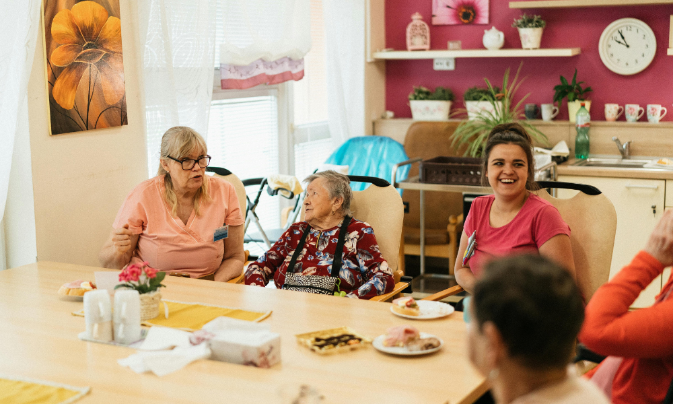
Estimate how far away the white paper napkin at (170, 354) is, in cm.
169.5
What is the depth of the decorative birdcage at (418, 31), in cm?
513.3
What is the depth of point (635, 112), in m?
4.551
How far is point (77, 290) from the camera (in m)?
2.207
